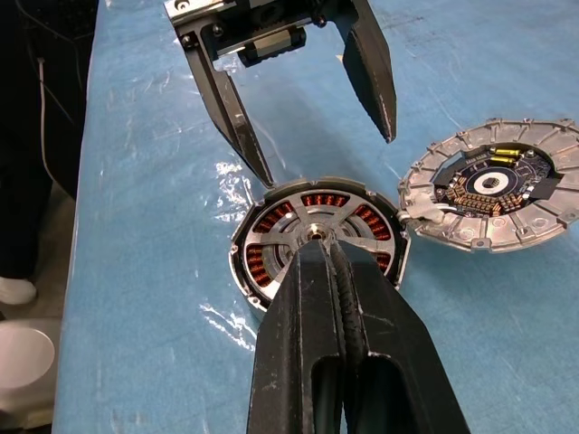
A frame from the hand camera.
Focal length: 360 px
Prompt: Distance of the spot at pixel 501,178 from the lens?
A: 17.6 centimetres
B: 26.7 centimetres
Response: A

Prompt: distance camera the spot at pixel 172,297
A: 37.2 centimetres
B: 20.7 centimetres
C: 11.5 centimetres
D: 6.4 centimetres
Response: B

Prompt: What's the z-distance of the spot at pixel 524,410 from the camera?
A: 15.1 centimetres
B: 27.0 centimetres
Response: A

